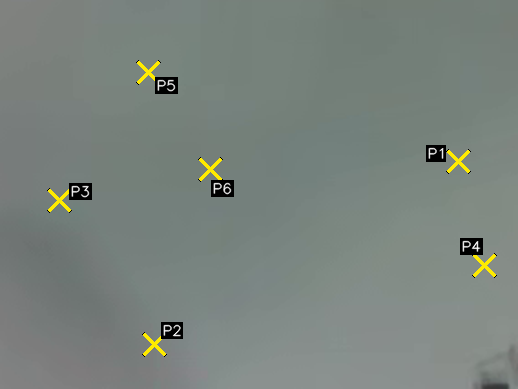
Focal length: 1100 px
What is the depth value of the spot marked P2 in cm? Its depth is about 26.8 cm.
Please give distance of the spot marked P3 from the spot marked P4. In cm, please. Looks like 11.2 cm.
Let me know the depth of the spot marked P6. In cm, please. Approximately 26.9 cm.
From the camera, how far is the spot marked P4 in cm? Roughly 23.6 cm.
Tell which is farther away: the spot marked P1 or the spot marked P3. The spot marked P3 is more distant.
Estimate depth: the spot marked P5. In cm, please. It's 28.1 cm away.
